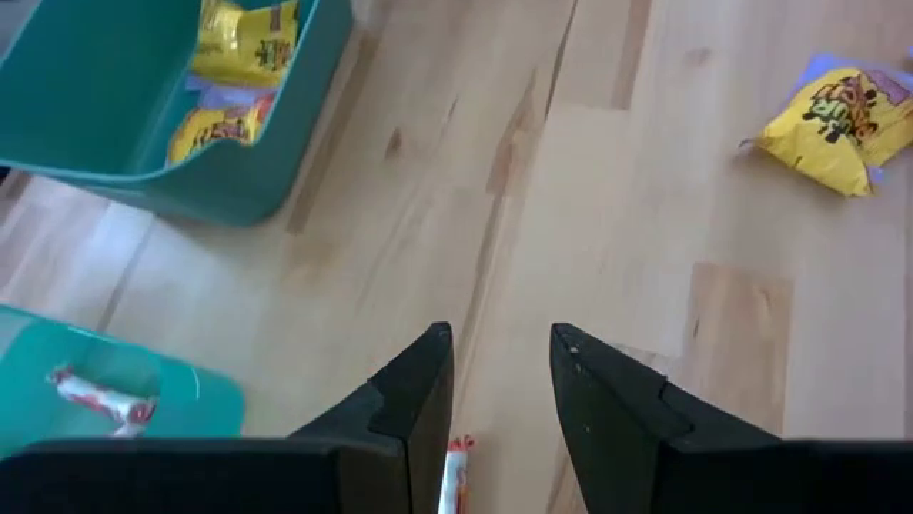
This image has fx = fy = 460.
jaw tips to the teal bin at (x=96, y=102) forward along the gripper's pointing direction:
19.5 cm
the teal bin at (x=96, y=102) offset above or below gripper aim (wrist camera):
5.2 cm up
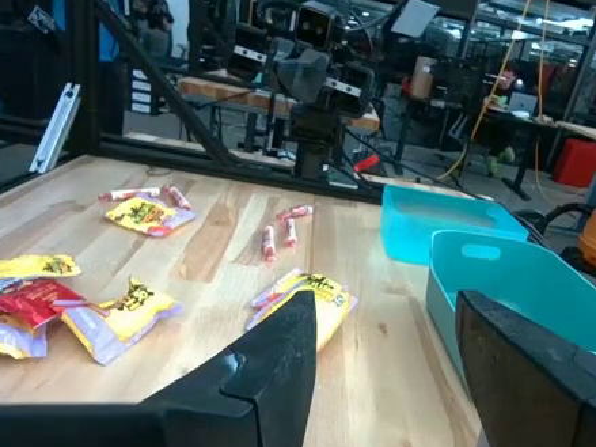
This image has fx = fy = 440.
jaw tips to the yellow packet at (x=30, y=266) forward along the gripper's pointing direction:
24.7 cm
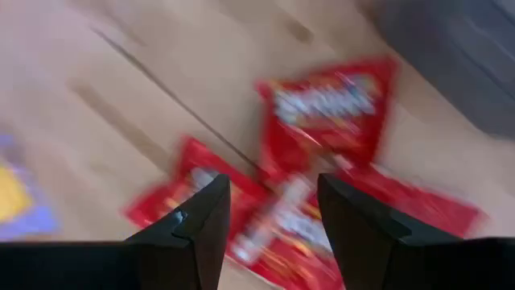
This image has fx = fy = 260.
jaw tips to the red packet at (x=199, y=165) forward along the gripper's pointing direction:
5.0 cm
